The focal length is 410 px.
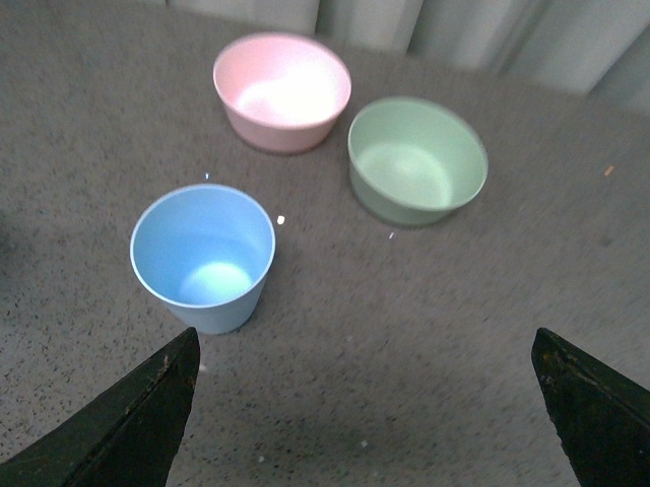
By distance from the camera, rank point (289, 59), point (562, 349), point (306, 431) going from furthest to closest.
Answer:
1. point (289, 59)
2. point (306, 431)
3. point (562, 349)

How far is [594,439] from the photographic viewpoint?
0.261 ft

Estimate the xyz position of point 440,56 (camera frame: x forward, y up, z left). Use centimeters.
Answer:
(51.3, 24.6, -14.6)

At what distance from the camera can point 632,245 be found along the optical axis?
0.385 meters

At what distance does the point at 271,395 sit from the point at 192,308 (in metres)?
0.095

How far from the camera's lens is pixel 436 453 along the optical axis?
0.264m

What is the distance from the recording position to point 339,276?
31.7cm

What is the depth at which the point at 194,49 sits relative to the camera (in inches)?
16.78

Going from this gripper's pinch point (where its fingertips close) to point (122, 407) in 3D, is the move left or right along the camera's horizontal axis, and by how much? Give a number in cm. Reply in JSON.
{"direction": "left", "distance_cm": 4.4}

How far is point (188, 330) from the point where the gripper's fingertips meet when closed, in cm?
4.1

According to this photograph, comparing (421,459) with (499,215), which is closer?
(421,459)

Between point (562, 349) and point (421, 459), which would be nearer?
point (562, 349)

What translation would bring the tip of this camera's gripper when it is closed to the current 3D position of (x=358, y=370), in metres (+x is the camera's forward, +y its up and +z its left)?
(0.182, -0.063, -0.015)

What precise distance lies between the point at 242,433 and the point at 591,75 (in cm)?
55.8

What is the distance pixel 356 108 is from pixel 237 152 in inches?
5.49

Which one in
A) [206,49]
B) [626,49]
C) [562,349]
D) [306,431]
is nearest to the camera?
[562,349]

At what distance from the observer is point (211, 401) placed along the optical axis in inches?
10.15

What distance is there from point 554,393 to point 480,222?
296 millimetres

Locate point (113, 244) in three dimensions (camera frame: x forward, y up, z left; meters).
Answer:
(0.301, 0.003, 0.159)

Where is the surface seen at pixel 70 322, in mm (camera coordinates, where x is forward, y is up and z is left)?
(268, -49, 171)

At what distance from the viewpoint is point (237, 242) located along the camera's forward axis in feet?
0.919

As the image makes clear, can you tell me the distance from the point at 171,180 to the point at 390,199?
182mm

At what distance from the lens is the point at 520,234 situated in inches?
14.48

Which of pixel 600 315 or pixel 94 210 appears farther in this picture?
pixel 600 315

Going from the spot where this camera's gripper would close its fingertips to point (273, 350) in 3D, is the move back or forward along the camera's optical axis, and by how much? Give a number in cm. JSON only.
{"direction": "forward", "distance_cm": 18.0}

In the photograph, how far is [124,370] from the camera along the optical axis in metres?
0.259

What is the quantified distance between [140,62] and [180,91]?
2.29 inches
